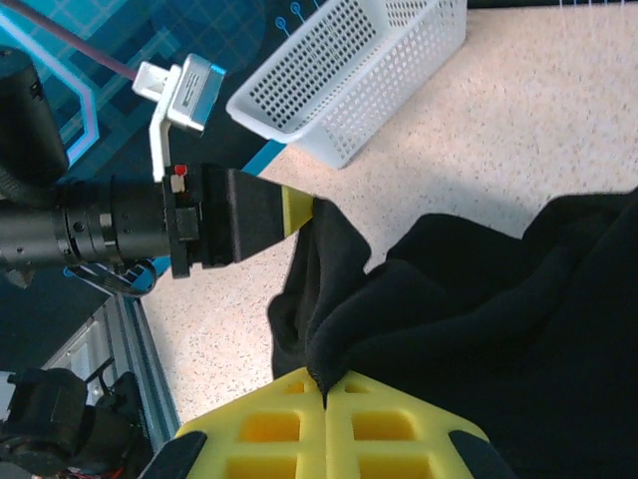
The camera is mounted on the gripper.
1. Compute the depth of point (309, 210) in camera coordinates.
Approximately 10.5 inches.
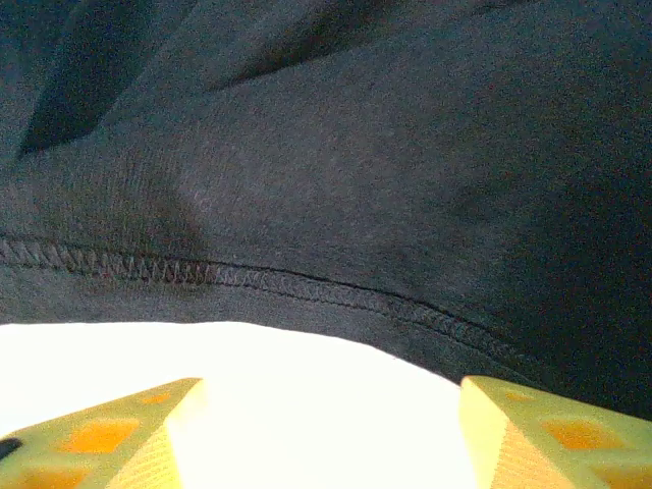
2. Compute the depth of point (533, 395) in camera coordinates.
Approximately 3.1 inches.
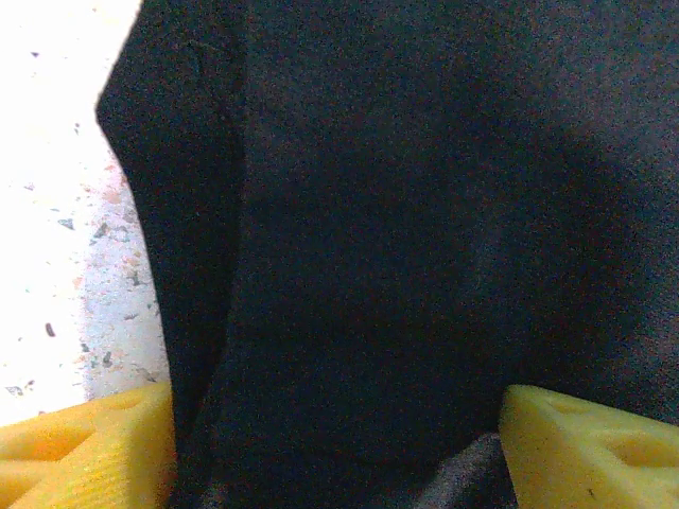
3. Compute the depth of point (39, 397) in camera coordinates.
Approximately 3.5 inches.
